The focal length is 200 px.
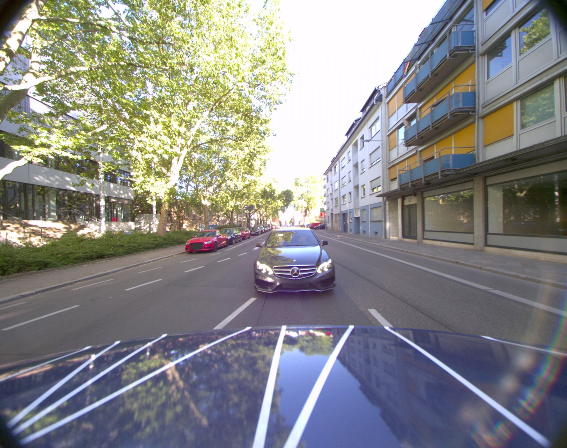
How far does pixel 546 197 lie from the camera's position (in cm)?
1268

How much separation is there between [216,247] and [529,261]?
14.3 meters

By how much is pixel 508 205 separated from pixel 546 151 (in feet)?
31.2

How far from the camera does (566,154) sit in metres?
6.14

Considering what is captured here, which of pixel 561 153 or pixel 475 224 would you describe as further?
pixel 475 224

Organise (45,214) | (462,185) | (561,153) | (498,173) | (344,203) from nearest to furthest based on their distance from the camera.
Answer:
(561,153)
(498,173)
(462,185)
(45,214)
(344,203)

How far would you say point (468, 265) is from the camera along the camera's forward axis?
7.32 metres

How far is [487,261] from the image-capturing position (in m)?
7.73

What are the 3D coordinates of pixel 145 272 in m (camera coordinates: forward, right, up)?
(7.97, -5.56, -1.86)

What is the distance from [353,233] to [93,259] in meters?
24.9

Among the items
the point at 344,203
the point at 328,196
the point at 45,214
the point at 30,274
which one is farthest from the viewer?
the point at 328,196

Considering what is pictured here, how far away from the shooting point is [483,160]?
8.81 metres

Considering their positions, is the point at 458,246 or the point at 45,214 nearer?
the point at 458,246

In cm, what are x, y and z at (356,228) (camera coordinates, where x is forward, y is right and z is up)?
(2606, 946, -26)

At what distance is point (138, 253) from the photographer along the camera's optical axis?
11685mm

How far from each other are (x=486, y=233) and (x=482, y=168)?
2.97 meters

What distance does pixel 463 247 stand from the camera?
390 inches

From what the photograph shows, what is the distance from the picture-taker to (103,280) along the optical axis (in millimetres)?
7166

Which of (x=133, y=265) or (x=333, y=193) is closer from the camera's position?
(x=133, y=265)

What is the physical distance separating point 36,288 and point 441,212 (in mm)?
18924

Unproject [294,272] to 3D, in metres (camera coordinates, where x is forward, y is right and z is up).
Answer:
(4.01, 0.21, -0.92)

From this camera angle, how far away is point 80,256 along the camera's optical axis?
8.57 meters

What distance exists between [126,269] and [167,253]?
4.26 meters
